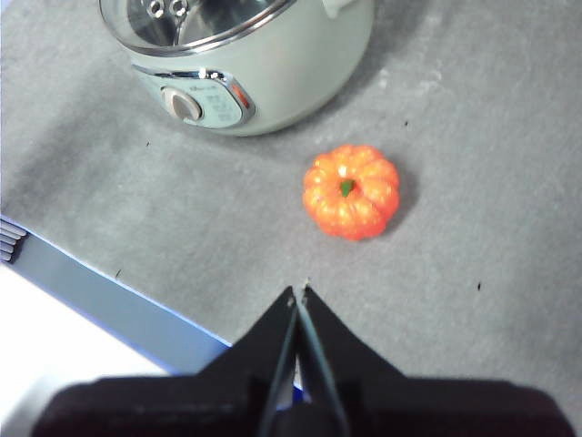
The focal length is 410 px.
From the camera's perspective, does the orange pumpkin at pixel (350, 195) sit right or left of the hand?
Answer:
right
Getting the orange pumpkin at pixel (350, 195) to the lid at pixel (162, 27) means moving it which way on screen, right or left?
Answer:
left
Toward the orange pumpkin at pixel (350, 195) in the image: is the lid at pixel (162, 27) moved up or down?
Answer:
down
